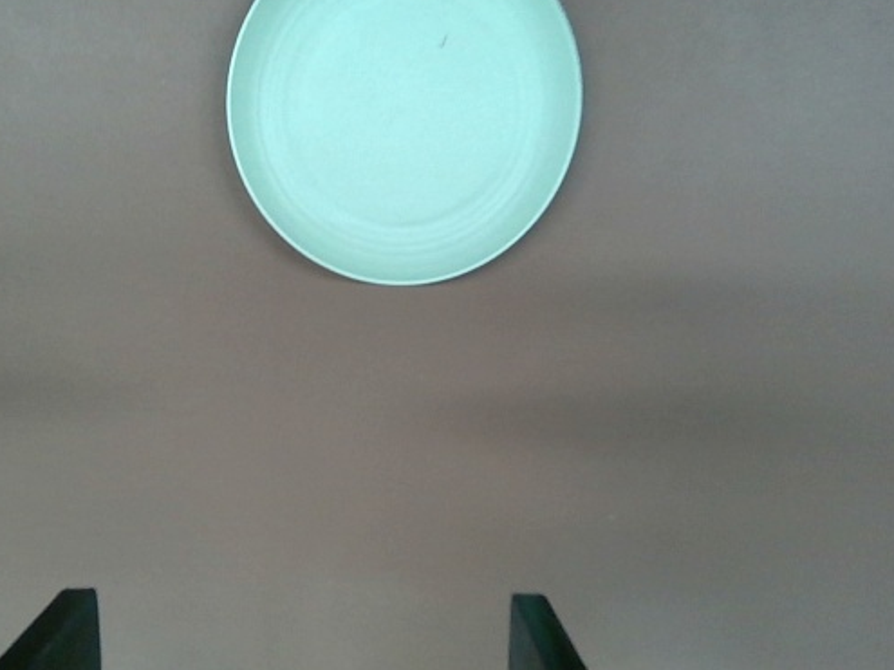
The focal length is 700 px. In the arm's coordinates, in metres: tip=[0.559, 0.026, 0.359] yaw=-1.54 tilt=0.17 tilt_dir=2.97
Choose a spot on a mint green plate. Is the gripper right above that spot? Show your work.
Mint green plate: pixel (407, 73)
Where the gripper would land: (353, 297)
Offset right in the picture ~ 0.038 m
Offset up in the picture ~ 0.151 m
Picture right, in the arm's axes = (cos(yaw), sin(yaw)) = (cos(-1.54), sin(-1.54)) = (0.031, -1.000)
Picture up, in the arm's axes = (-sin(yaw), cos(yaw)) = (1.000, 0.031)
Move = offset right * picture right + offset up * picture up = 0.038 * (0.031, -1.000) + 0.151 * (1.000, 0.031) = (0.152, -0.033) m
Target = tip + move = (0.559, 0.026) + (0.152, -0.033) = (0.711, -0.007) m
Length of the move = sqrt(0.152**2 + (-0.033)**2) = 0.156 m
Lined up (within 0.02 m)? 0.156 >= 0.02, so no
